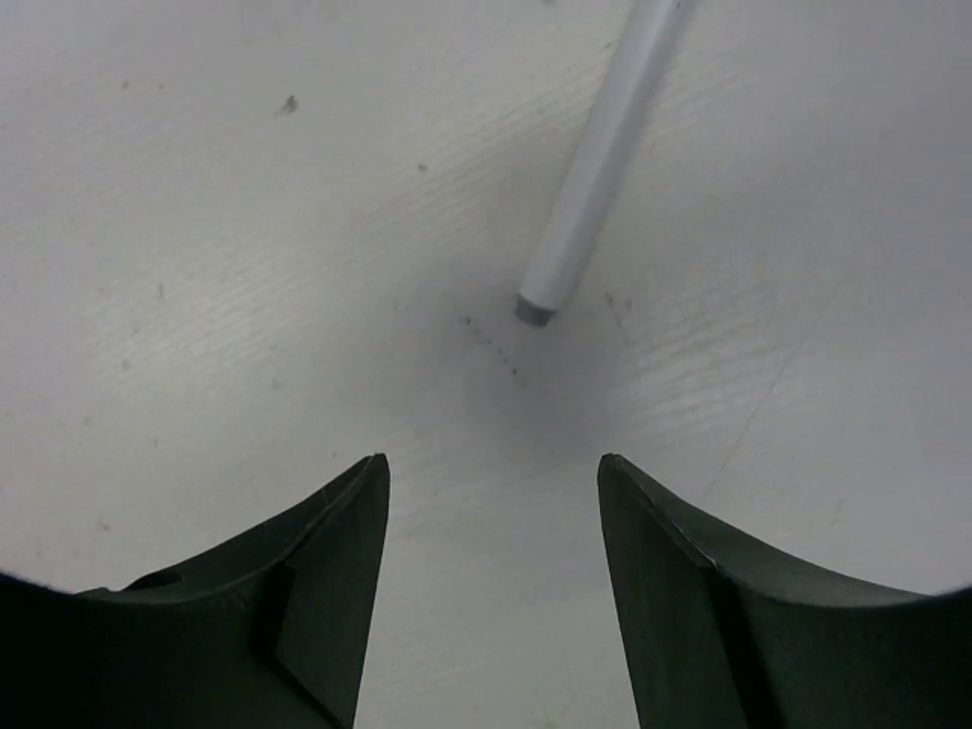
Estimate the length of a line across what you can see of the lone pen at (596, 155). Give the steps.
True size ≈ 1.5 cm
Edge pixels: (577, 147), (626, 167)
Size in the image = √((626 - 577)² + (167 - 147)²) = 53 px
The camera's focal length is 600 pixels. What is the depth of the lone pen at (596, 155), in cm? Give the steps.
Distance = focal length · true size / size in the image = 600 · 1.5 / 53 = 17.0 cm
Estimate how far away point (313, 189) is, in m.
0.17
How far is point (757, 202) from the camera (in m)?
0.17
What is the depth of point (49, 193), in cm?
18.0
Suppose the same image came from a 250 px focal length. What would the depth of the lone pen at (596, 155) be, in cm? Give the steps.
Distance = focal length · true size / size in the image = 250 · 1.5 / 53 = 7.1 cm
